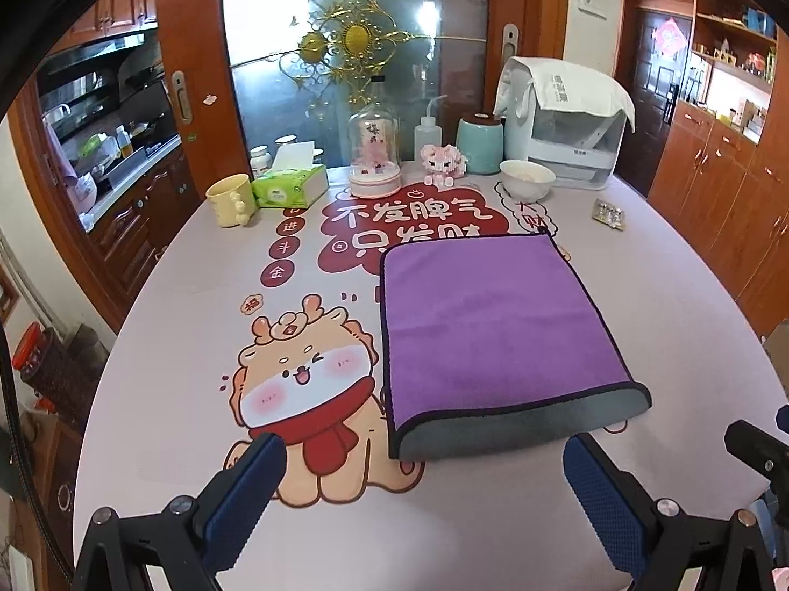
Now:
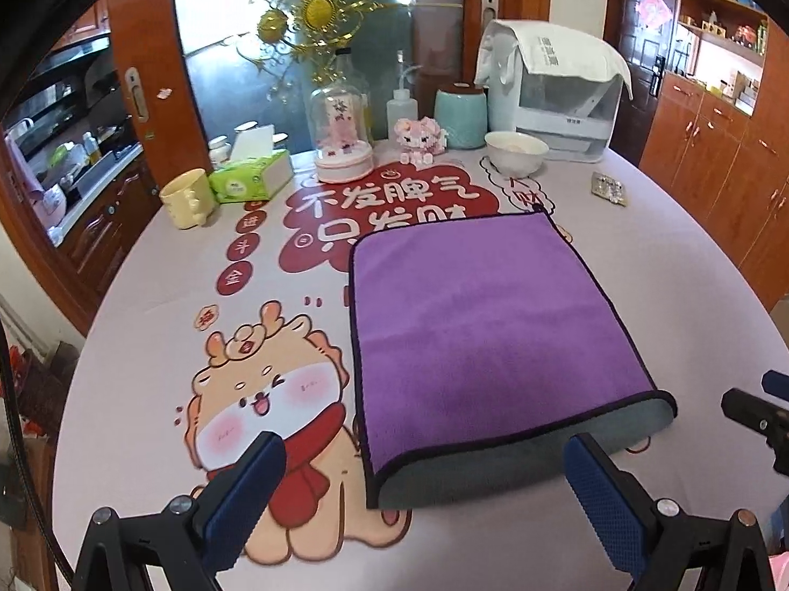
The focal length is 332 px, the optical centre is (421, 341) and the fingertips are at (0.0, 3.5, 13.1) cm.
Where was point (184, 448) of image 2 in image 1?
[229, 409]
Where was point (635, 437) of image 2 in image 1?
[613, 419]
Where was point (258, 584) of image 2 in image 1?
[288, 524]
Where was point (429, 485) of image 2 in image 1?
[441, 442]
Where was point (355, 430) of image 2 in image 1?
[382, 398]
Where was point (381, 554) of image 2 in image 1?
[397, 498]
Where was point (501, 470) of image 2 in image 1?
[500, 435]
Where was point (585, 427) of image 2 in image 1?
[570, 408]
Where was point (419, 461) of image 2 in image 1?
[433, 421]
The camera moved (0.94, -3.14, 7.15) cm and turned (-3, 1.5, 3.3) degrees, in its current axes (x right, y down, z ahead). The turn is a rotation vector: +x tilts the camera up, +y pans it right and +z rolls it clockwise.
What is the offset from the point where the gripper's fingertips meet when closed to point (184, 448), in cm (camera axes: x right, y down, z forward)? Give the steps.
In image 1: (229, 409)
Lens distortion: too large to triangulate
Estimated depth ~ 25.1 cm
Right of the camera ~ -23.2 cm
Down from the camera ~ 10.5 cm
From the fingertips = (right, down, depth) - fingertips = (-23.2, 10.5, 25.1) - (0.0, 3.5, 13.1) = (-23.2, 7.0, 12.0) cm
Would the fingertips close on that exact spot? no
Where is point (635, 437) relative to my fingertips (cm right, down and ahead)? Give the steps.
In image 1: (613, 419)
Lens distortion: too large to triangulate
Estimated depth ~ 24.7 cm
Right of the camera ~ 19.6 cm
Down from the camera ~ 8.8 cm
From the fingertips = (right, down, depth) - fingertips = (19.6, 8.8, 24.7) - (0.0, 3.5, 13.1) = (19.6, 5.3, 11.6) cm
Would the fingertips close on that exact spot? no
